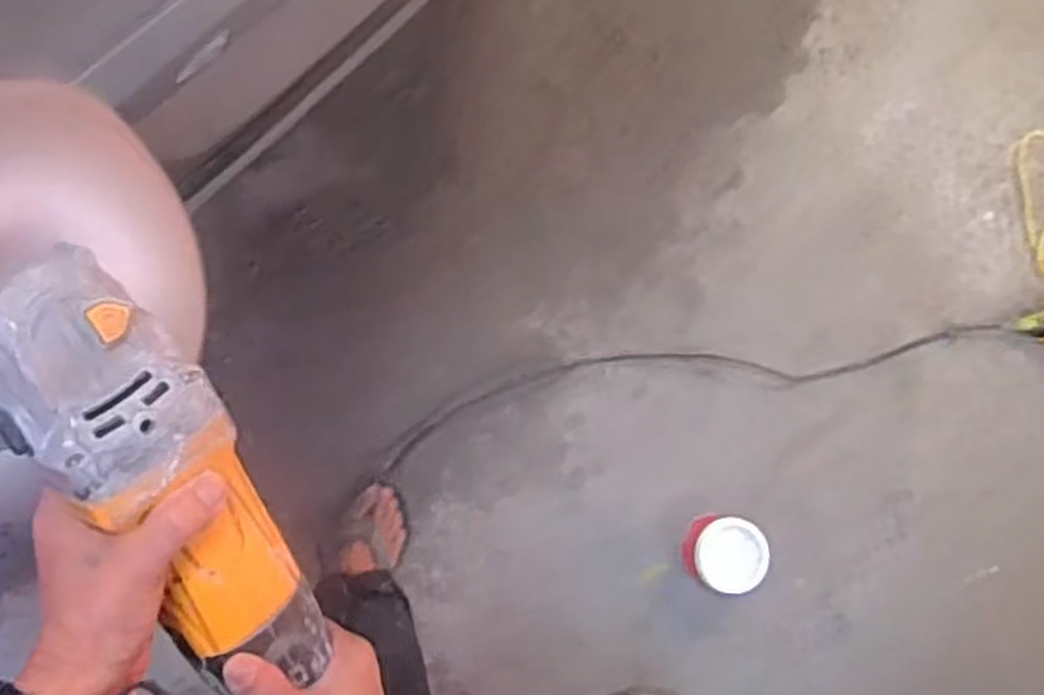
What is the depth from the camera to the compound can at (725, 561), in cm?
137.5
